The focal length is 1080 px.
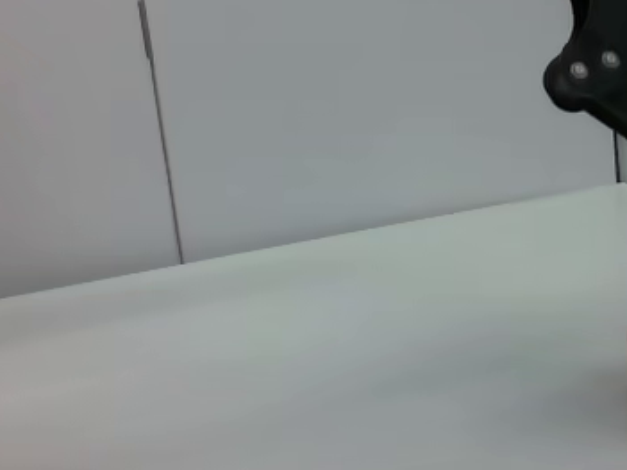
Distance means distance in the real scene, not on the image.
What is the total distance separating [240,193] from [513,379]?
0.401 metres

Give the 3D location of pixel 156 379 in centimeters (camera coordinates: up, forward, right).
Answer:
(-7.9, 60.6, -8.5)

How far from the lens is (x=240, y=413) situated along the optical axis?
21.23 inches

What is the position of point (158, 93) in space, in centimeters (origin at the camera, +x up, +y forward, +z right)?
(11.1, 85.7, -12.1)

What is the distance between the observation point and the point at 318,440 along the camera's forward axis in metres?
0.495

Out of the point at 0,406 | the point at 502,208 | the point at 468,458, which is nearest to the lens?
the point at 468,458

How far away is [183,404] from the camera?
1.848 ft

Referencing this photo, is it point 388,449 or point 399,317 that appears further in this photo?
point 399,317

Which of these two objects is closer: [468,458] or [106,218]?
[468,458]

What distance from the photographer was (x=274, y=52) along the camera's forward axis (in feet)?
2.861

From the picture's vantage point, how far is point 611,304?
2.085 feet

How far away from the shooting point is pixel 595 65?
0.336 meters

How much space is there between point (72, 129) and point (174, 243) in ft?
0.393

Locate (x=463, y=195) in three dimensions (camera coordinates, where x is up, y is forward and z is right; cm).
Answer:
(3.4, 94.0, 13.1)

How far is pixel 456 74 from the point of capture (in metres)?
0.916

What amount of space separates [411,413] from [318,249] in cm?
36.2

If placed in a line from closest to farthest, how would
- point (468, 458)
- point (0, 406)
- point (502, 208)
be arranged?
point (468, 458) < point (0, 406) < point (502, 208)

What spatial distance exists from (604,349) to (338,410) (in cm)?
14.7

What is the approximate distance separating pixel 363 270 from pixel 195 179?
0.581 feet

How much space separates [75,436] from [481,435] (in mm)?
196

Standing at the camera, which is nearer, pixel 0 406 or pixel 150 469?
pixel 150 469

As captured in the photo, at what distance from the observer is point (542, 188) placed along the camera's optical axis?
95.9 centimetres

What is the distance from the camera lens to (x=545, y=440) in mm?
463
